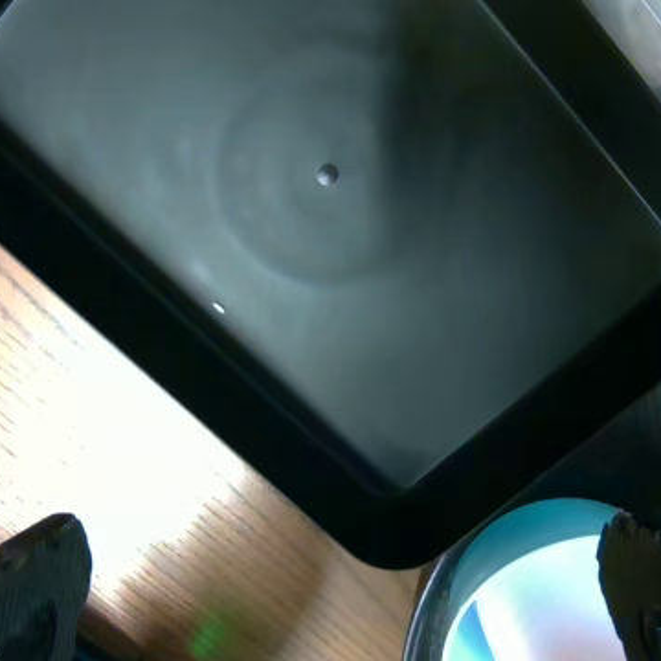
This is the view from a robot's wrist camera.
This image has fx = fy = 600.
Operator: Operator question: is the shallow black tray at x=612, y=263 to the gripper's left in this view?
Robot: no
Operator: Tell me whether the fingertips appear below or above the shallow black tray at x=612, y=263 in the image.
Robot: below
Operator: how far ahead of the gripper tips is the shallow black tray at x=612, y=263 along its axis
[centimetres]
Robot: 16 centimetres
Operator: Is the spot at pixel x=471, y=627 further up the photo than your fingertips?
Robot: no
